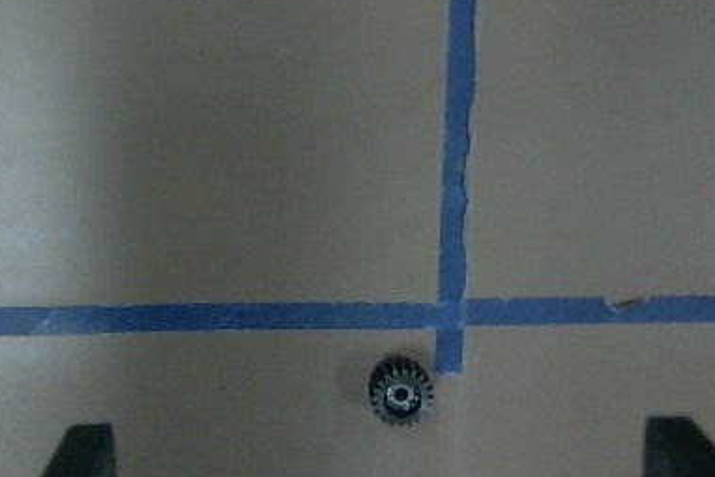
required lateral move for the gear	right
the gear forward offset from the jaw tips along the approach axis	13.4 cm
